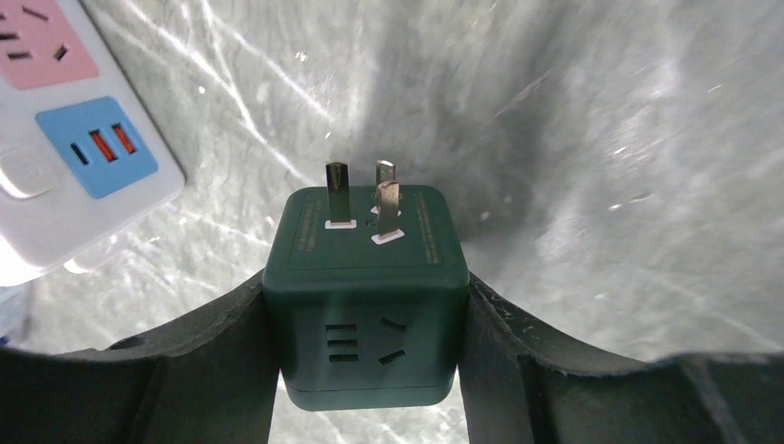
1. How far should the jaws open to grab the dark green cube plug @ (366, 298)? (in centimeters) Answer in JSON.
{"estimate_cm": 5.3}
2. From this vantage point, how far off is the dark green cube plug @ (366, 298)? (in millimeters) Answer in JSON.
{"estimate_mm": 103}
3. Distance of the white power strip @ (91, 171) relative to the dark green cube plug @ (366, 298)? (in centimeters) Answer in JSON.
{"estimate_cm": 12.2}
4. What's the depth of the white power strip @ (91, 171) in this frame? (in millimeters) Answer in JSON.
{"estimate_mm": 149}
